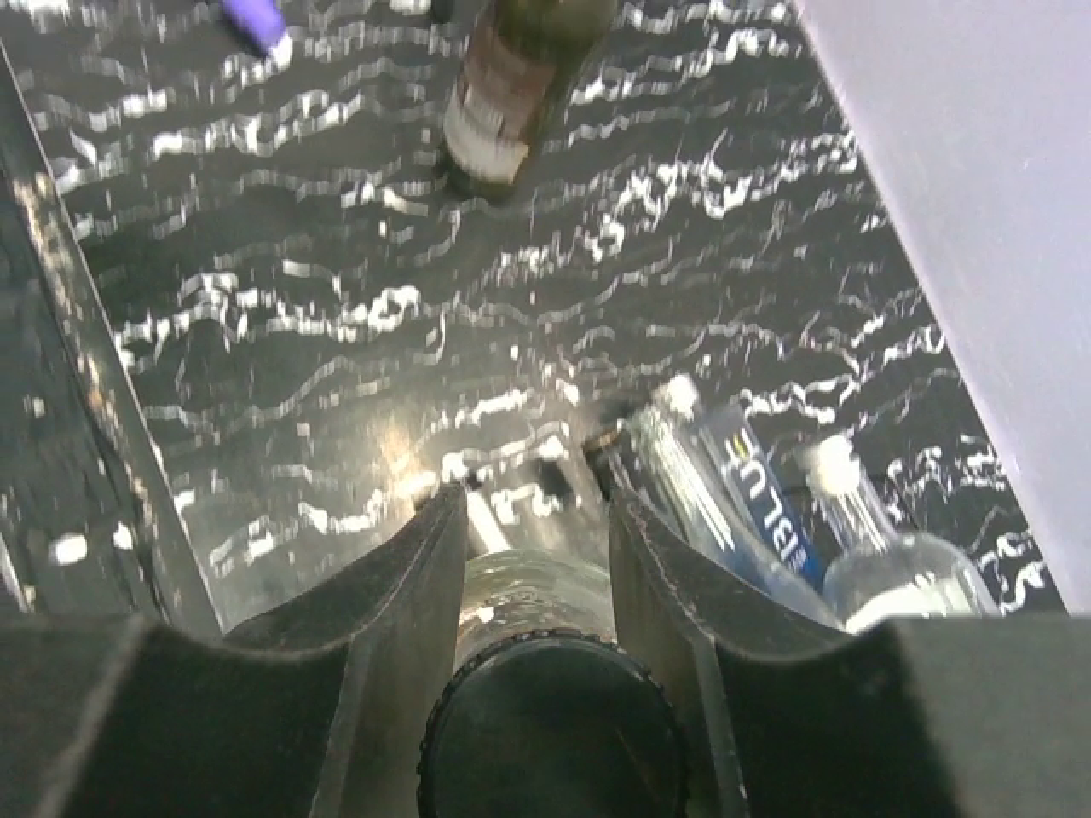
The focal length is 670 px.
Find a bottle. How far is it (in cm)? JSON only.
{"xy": [529, 50], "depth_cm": 37.9}
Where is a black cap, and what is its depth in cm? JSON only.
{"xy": [551, 725], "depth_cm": 8.3}
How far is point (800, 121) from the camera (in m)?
0.673
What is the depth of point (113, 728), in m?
0.032
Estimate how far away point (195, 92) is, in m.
0.478
